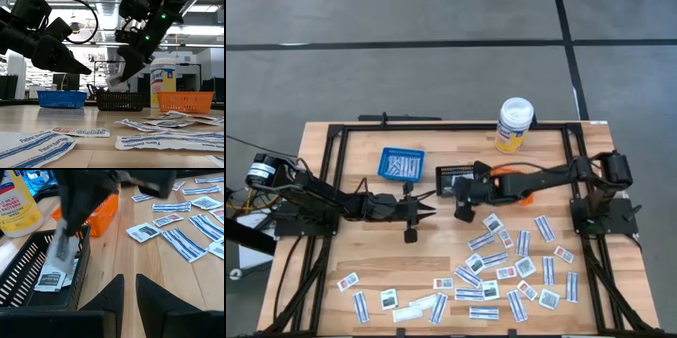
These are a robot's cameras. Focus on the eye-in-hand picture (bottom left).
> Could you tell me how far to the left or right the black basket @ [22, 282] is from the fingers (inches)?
Left: 6.1 in
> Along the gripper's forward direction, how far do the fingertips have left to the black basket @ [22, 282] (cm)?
About 10.5 cm
